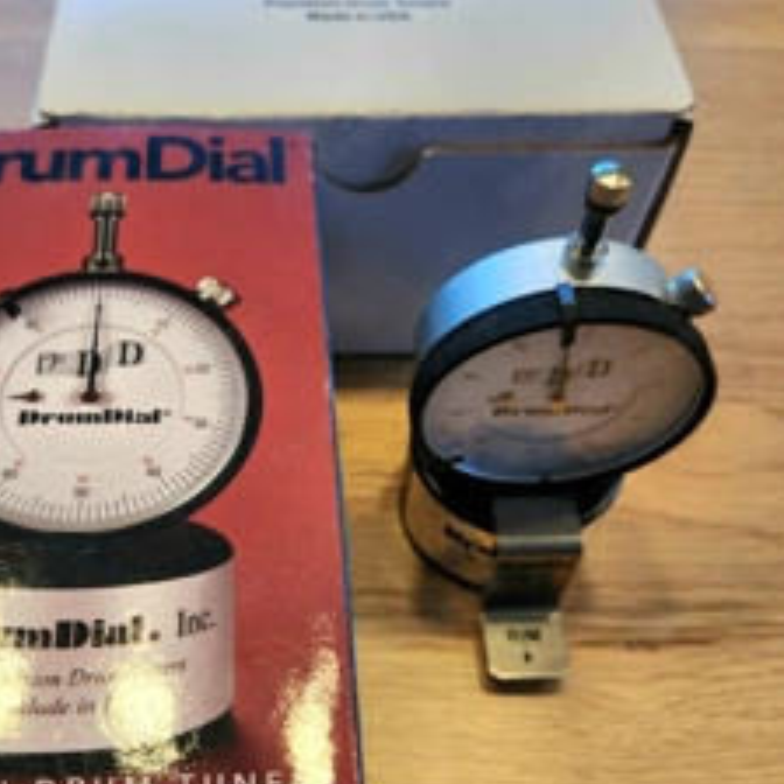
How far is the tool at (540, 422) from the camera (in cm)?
18.5
